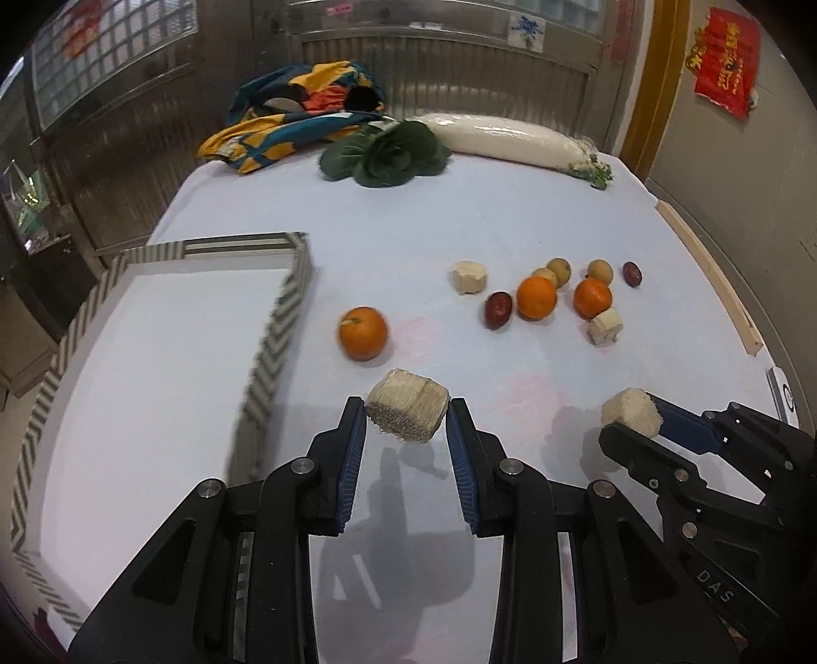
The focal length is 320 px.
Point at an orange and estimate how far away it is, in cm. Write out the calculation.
Position in the image: (361, 330)
Edges: (351, 310), (374, 356)
Size in the image = sqrt((374 - 351)^2 + (356 - 310)^2) = 51 px
Actual size: about 3.1 cm
Distance from the camera = focal length * actual size / size in the image = 320 * 3.1 / 51 = 19.5 cm
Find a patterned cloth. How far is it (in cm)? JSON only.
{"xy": [259, 135], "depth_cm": 35.6}
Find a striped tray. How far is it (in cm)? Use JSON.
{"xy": [242, 252], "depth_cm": 23.6}
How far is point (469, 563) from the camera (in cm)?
12.6
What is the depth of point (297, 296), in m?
0.22
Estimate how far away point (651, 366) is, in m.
0.20
